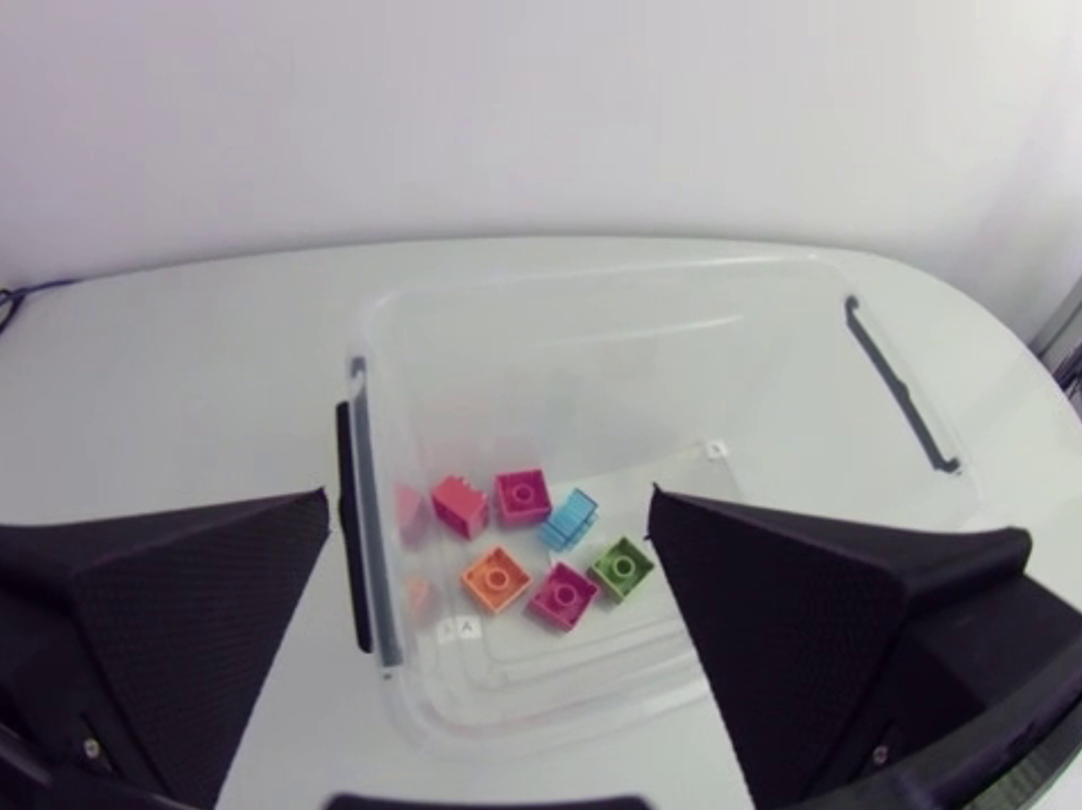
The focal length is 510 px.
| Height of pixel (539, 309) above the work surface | 16cm |
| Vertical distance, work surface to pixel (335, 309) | 0cm |
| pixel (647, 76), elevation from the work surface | 19cm |
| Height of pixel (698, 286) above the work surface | 17cm |
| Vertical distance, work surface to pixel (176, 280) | 0cm |
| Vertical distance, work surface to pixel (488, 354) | 14cm |
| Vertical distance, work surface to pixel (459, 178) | 7cm |
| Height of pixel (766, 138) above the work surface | 14cm |
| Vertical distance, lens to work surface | 33cm |
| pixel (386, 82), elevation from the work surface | 18cm |
